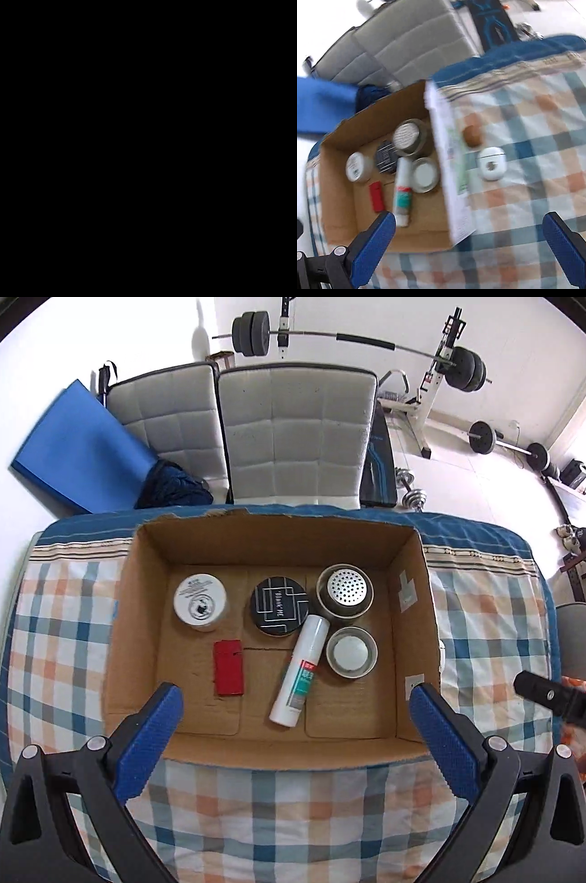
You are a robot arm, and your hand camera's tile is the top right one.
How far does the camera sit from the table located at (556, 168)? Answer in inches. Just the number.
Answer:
9.3
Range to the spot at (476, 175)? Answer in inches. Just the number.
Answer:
11.8
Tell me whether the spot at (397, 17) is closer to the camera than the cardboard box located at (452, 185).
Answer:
Nope
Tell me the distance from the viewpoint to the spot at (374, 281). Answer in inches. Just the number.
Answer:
13.6
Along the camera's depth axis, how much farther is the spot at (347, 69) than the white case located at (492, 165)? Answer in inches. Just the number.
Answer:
19.9
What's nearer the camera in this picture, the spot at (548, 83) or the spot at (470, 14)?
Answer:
spot at (548, 83)
